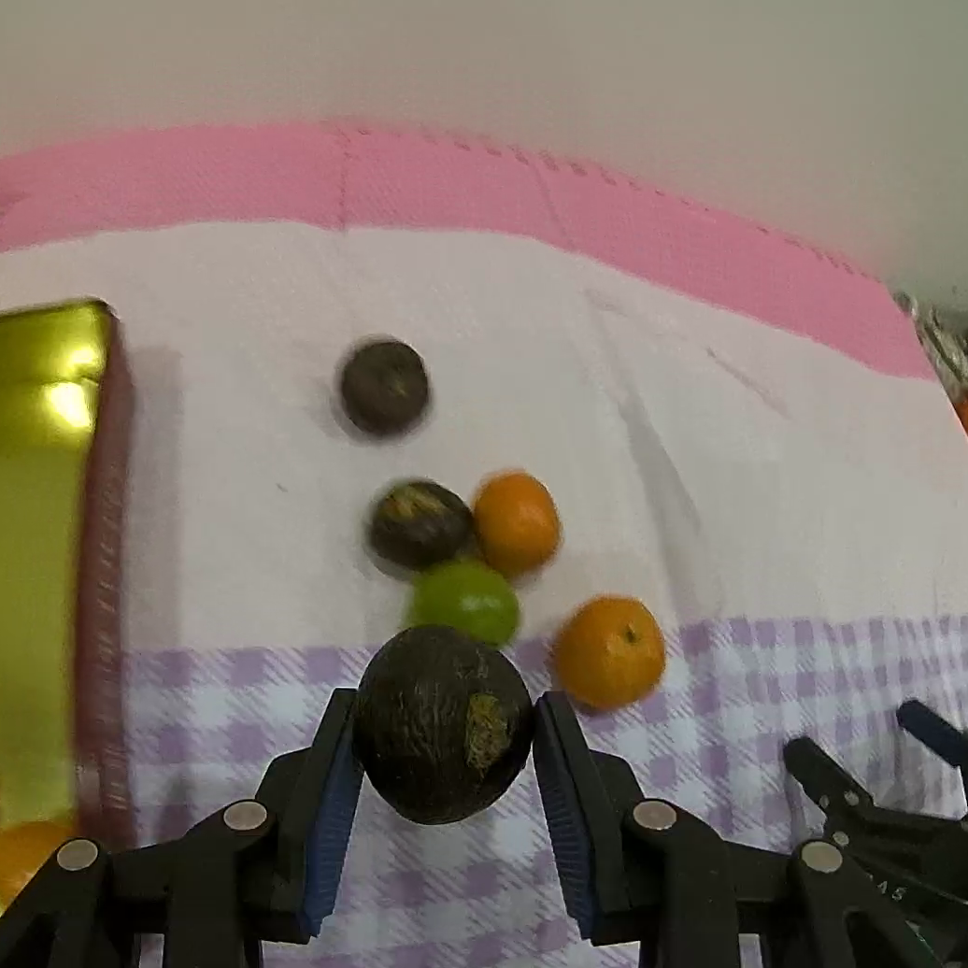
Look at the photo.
Operator: How far apart are the dark brown round fruit at pixel (442, 727) and the green fruit at pixel (467, 596) in real space, point to point? Use a full sentence.
Robot: The distance of the dark brown round fruit at pixel (442, 727) from the green fruit at pixel (467, 596) is about 7.9 centimetres.
Operator: Grasp planning: width of the dark brown round fruit at pixel (442, 727)? Use a full sentence.
Robot: The dark brown round fruit at pixel (442, 727) is approximately 3.7 centimetres in width.
